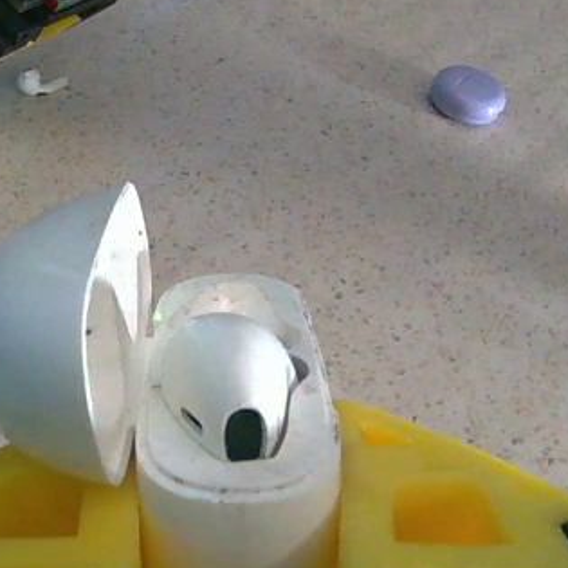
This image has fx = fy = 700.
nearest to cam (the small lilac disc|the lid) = the lid
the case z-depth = 5.9 centimetres
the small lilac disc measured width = 5.0 centimetres
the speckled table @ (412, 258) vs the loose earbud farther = the loose earbud
